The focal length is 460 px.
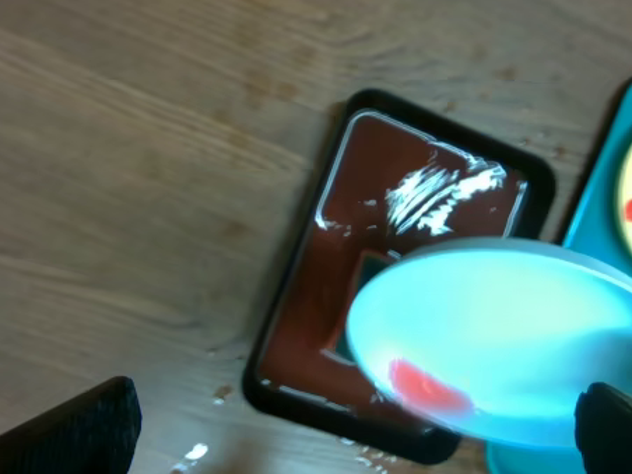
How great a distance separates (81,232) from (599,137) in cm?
45.8

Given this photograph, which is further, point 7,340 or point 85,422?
point 7,340

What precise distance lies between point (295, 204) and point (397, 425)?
0.215 m

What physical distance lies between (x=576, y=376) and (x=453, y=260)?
0.339 feet

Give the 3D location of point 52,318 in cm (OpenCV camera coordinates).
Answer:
(-21.6, 6.7, 39.5)

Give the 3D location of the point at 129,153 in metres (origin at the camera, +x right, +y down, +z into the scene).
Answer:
(-0.152, -0.069, 0.390)

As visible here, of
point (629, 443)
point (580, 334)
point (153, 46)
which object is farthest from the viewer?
point (153, 46)

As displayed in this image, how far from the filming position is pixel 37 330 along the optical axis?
0.395 m

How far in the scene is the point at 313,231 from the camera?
39.0cm

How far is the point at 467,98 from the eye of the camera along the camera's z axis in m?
0.388

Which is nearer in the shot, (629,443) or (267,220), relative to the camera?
(629,443)

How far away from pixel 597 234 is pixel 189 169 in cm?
36.7

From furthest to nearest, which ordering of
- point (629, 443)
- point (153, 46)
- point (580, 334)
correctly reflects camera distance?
point (153, 46)
point (580, 334)
point (629, 443)

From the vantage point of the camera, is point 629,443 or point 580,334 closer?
point 629,443

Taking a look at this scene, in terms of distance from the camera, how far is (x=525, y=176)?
1.265 feet

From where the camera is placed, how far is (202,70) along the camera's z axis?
1.271 feet

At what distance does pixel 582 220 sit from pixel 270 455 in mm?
350

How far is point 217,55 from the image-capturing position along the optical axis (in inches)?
15.22

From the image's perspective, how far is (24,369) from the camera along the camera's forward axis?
0.397 metres

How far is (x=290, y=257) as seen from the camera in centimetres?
39.1

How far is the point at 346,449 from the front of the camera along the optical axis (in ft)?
1.316

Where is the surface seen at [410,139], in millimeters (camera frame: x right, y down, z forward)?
(82, -84, 385)

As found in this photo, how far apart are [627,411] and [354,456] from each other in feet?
1.206
